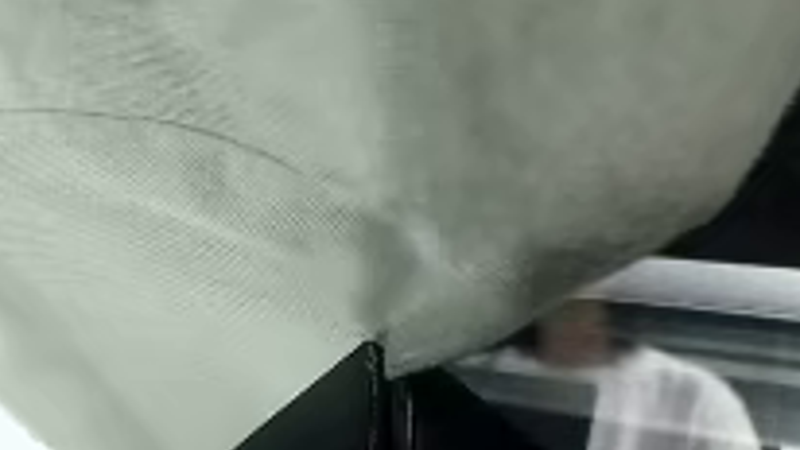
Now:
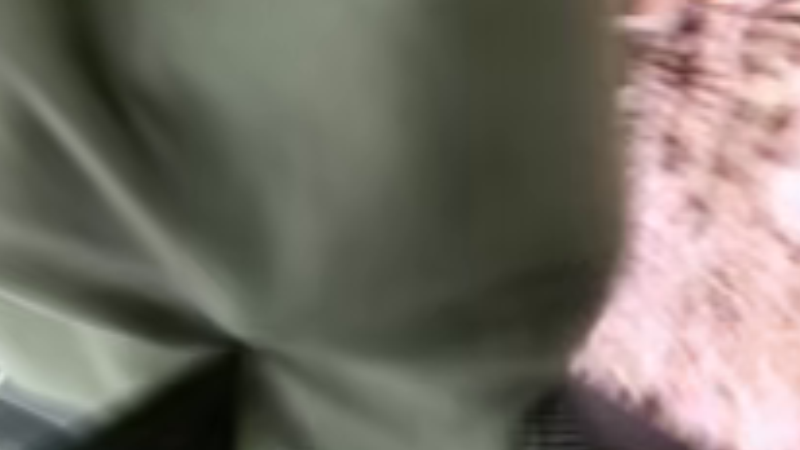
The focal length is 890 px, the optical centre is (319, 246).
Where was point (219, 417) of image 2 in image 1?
on the gripper
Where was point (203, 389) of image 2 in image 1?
on the gripper
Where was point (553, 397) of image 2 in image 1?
on the gripper
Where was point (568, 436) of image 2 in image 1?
on the gripper
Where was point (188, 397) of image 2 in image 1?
on the gripper
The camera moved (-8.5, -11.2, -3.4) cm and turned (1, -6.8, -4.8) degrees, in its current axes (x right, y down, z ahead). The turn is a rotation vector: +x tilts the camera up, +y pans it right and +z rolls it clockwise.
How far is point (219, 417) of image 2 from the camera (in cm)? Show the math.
Match in image 1: it moves with the camera, so can't triangulate
Estimated depth: about 14.0 cm
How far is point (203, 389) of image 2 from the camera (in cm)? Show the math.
Match in image 1: it moves with the camera, so can't triangulate
Estimated depth: about 14.3 cm
